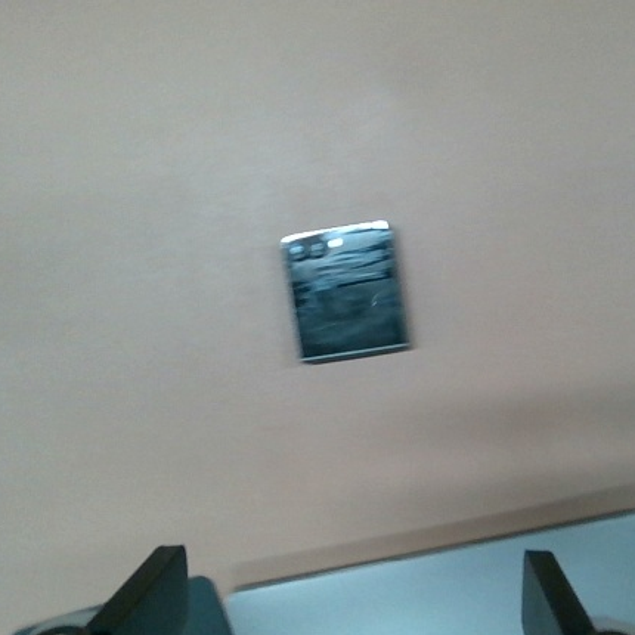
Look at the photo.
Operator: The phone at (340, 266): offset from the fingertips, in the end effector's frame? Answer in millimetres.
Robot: It's 25 millimetres left, 94 millimetres up and 228 millimetres forward.
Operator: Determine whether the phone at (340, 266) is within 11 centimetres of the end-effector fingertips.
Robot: No.
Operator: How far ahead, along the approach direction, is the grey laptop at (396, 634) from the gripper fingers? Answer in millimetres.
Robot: 213 millimetres or so.
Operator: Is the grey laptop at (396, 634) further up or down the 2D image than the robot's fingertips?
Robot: The grey laptop at (396, 634) is further down in the 2D image.
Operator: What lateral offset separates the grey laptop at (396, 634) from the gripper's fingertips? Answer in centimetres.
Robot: Something like 1.2 centimetres right.
